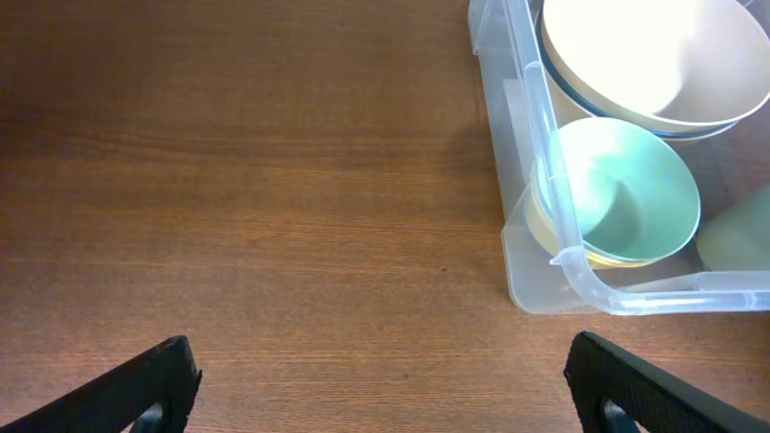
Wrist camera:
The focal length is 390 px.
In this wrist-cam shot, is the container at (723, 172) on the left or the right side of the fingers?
Right
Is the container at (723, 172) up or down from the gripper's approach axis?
Down
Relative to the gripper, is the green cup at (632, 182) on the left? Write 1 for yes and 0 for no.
0
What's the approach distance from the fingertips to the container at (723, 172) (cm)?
About 29.3cm
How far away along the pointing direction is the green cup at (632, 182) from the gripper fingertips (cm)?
About 23.8cm
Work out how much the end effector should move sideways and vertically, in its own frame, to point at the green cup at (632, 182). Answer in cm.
Right by 20.9cm and down by 4.5cm
